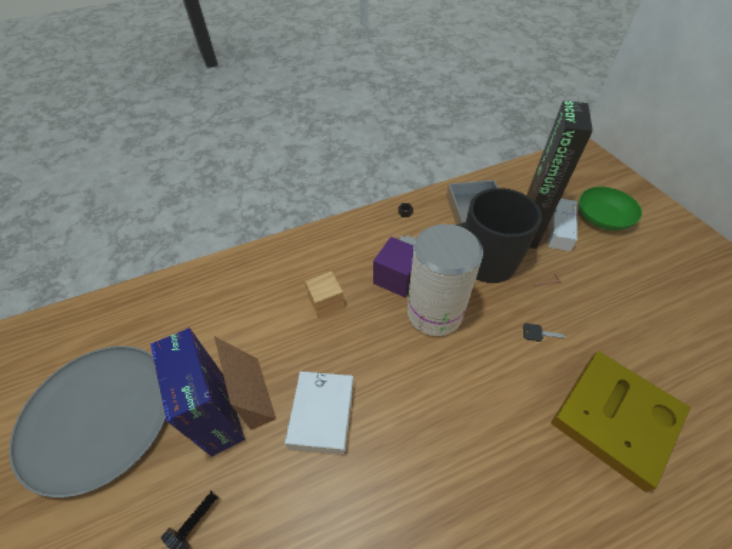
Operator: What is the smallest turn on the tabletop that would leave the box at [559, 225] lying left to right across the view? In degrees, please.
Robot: about 73°
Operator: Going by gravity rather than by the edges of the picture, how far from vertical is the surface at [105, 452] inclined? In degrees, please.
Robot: about 90°
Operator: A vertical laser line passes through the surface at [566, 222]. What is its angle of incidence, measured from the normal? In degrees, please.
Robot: about 0°
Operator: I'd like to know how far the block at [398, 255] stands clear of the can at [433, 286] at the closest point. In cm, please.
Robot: about 0.8 centimetres
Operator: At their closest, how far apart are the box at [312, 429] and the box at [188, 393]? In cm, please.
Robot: about 4.4 centimetres
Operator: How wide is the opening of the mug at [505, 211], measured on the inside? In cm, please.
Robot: about 7.3 centimetres
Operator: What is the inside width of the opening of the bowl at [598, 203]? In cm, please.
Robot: about 7.9 centimetres
